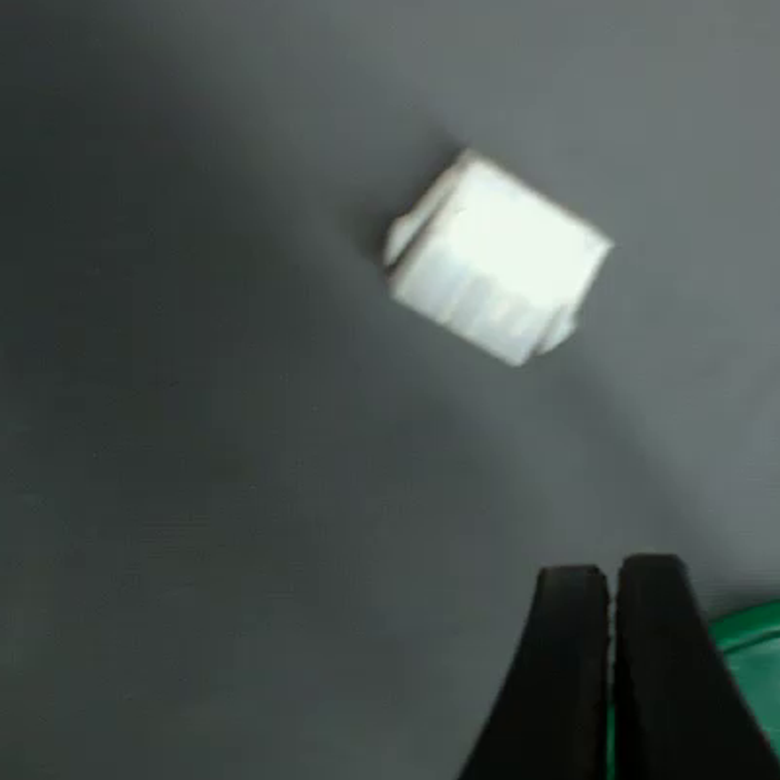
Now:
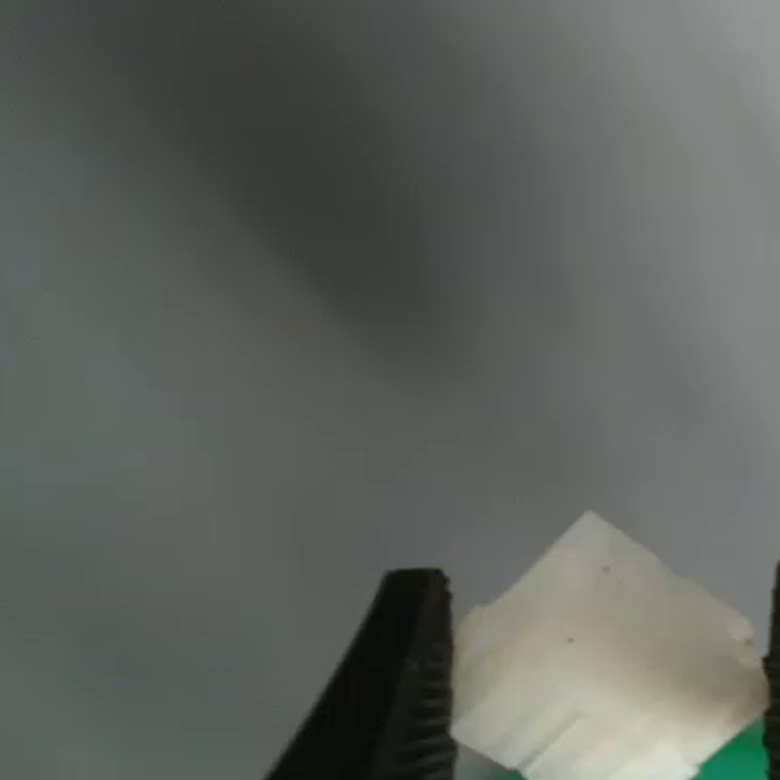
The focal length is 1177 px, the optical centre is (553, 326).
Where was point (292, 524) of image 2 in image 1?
[401, 393]
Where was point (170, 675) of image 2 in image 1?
[273, 573]
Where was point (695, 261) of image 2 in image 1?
out of view
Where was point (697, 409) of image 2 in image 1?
out of view
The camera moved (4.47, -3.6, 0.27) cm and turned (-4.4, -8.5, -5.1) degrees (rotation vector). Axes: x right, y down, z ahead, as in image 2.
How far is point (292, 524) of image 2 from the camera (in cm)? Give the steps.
Match in image 1: (401, 393)
Lens distortion: small
Corrected for the turn = (401, 393) rotated by (4.4, 8.5, 5.1) degrees = (575, 296)
Shift in x = 575 - 292 = 283 px
Pixels from centre = 575 - 553 = 22 px
Depth = (focal length * move right - pixels from centre * move ahead) / shift = (1177 * 4.47 - 22 * 0.27) / 283 = (5261.19 - 5.94) / 283 = 5255.25 / 283 = 18.6 cm
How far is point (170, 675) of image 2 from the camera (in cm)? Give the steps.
Match in image 1: (273, 573)
Lens distortion: small
Corrected for the turn = (273, 573) rotated by (4.4, 8.5, 5.1) degrees = (439, 458)
Shift in x = 439 - 170 = 269 px
Pixels from centre = 439 - 553 = -114 px
Depth = (focal length * move right - pixels from centre * move ahead) / shift = (1177 * 4.47 - (-114) * 0.27) / 269 = (5261.19 - (-30.78)) / 269 = 5291.97 / 269 = 19.7 cm
